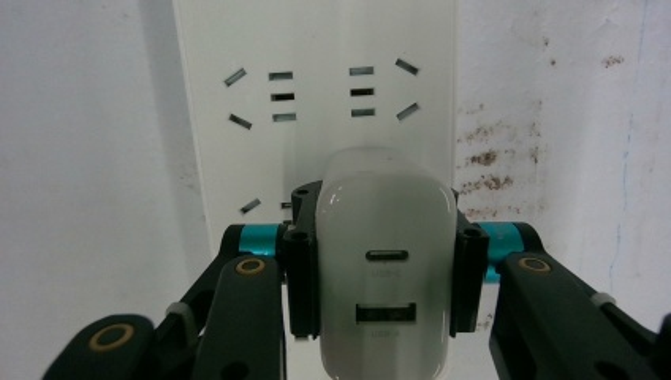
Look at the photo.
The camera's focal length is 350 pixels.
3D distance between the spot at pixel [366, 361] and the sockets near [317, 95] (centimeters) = 7.7
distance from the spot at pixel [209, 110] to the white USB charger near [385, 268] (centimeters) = 7.4
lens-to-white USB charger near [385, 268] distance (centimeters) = 7.7
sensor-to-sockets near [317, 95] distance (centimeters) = 10.8
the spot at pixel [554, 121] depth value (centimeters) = 13.9
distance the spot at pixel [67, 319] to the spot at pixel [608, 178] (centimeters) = 24.9
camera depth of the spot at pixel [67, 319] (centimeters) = 15.8
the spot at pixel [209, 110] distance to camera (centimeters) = 10.9
